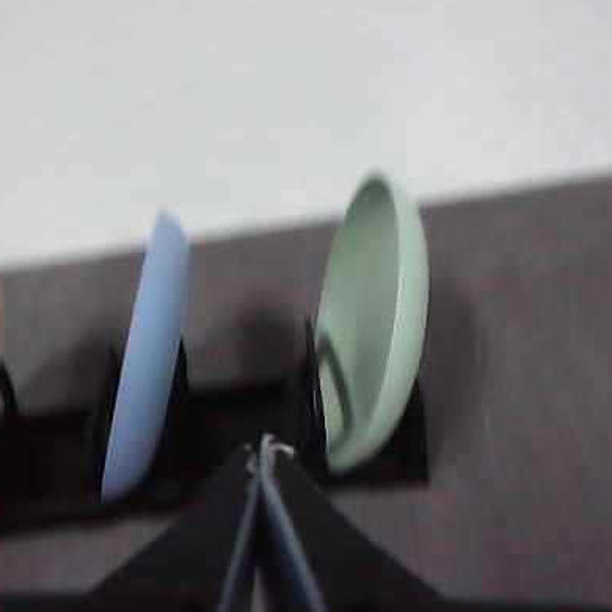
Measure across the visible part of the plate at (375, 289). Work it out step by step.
True size ≈ 18.3 cm
Opposite edges: (350, 468), (391, 183)
Apparent size = √((391 − 350)² + (468 − 183)²) = 288 px
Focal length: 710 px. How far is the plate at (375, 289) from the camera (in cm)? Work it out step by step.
Distance from the camera = focal length × true size / apparent size = 710 × 18.3 / 288 = 45.1 cm
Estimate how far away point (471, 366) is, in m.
0.57
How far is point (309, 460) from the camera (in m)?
0.48
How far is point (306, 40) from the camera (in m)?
0.71
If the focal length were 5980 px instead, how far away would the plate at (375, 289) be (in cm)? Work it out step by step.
Distance from the camera = focal length × true size / apparent size = 5980 × 18.3 / 288 = 380.0 cm
